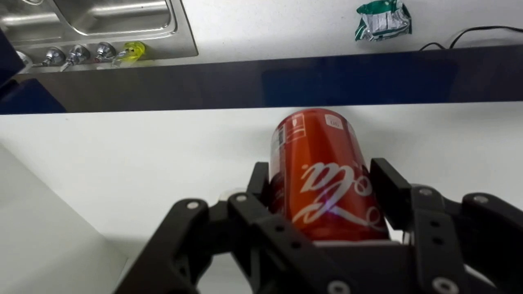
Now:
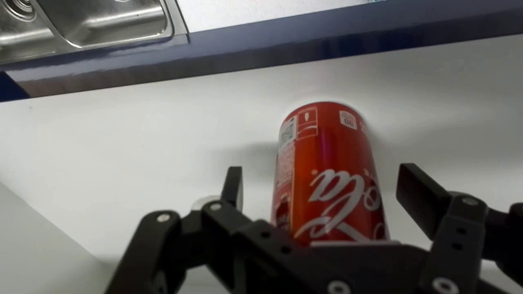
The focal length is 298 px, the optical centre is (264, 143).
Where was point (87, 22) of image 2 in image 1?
[93, 10]
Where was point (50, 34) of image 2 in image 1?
[56, 19]
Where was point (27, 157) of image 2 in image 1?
[57, 154]
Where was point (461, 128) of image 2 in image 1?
[390, 160]
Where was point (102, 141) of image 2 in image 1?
[120, 147]
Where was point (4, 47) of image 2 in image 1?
[9, 28]
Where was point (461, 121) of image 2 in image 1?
[390, 155]
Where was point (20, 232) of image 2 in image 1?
[44, 212]
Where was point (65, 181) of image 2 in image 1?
[85, 173]
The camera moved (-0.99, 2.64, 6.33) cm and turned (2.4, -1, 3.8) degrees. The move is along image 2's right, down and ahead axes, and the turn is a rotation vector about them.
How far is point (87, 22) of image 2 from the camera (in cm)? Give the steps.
Same point in image 1: (93, 10)
Lens distortion: small
Corrected for the turn = (93, 10) rotated by (-2.4, 1, -3.8) degrees = (95, 37)
Shift in y = 37 - 22 = 15 px
Pixels from centre = 37 - 143 = -106 px
Depth = (focal length · move down - pixels from centre · move ahead) / shift = (298 · 2.64 - (-106) · 6.33) / 15 = (786.72 - (-670.98)) / 15 = 1457.7 / 15 = 97.2 cm
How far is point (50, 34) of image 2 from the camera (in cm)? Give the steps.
Same point in image 1: (56, 19)
Lens distortion: small
Corrected for the turn = (56, 19) rotated by (-2.4, 1, -3.8) degrees = (60, 48)
Shift in y = 48 - 34 = 14 px
Pixels from centre = 48 - 143 = -95 px
Depth = (focal length · move down - pixels from centre · move ahead) / shift = (298 · 2.64 - (-95) · 6.33) / 14 = (786.72 - (-601.35)) / 14 = 1388.07 / 14 = 99.1 cm
